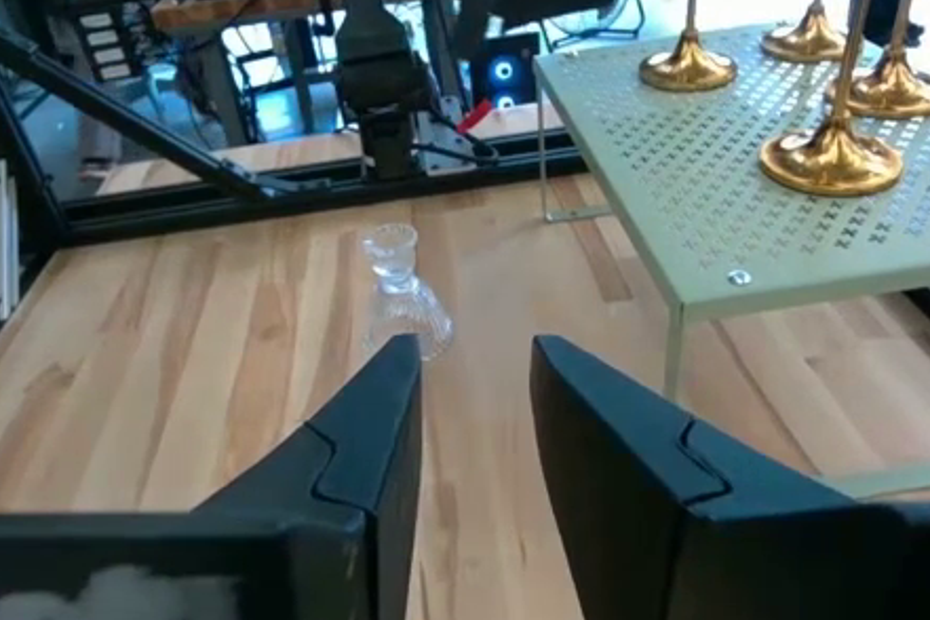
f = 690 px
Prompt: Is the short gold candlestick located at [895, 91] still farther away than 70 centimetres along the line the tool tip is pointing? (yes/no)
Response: no

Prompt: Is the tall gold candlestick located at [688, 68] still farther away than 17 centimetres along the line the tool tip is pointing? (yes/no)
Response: yes

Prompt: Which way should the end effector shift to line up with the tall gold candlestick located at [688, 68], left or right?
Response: right

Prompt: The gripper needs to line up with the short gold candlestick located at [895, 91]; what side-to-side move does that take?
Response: right 10.4 inches

